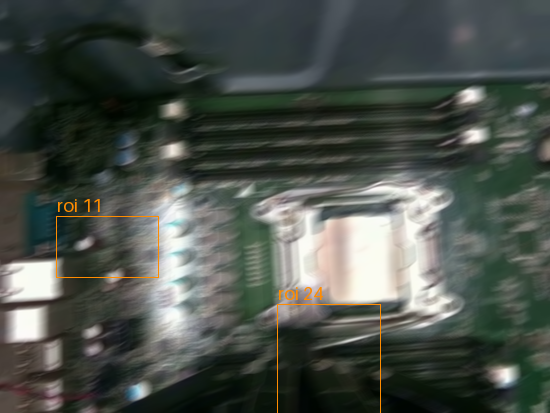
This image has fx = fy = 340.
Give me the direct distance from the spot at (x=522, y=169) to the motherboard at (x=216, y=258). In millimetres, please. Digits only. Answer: 174
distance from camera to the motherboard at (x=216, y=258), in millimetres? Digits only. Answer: 171
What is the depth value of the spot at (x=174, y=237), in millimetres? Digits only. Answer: 178
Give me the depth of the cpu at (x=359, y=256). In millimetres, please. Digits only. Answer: 171
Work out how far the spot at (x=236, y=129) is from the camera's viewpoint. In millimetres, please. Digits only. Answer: 180
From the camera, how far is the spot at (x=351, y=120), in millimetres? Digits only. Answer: 184
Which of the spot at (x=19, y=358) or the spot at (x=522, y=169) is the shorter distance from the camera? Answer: spot at (x=19, y=358)
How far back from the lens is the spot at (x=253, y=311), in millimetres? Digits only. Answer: 176
